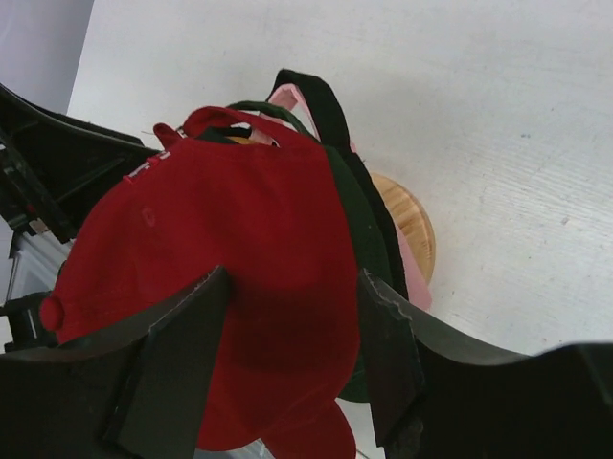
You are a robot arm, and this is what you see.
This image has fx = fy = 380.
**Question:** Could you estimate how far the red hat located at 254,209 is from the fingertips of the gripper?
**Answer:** 3.3 centimeters in a straight line.

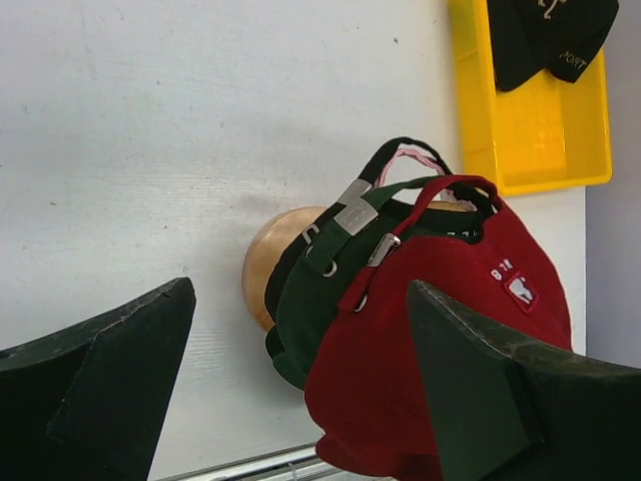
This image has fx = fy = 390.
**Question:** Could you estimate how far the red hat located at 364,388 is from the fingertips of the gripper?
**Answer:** 8.7 centimeters in a straight line.

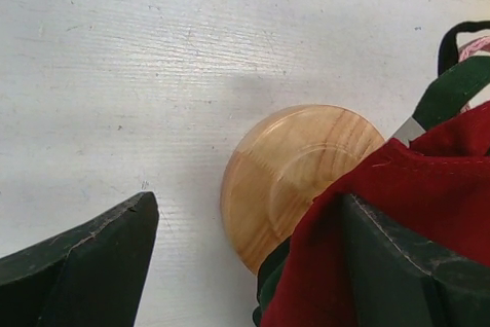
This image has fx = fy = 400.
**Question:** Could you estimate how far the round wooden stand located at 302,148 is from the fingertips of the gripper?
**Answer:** 16.7 centimeters in a straight line.

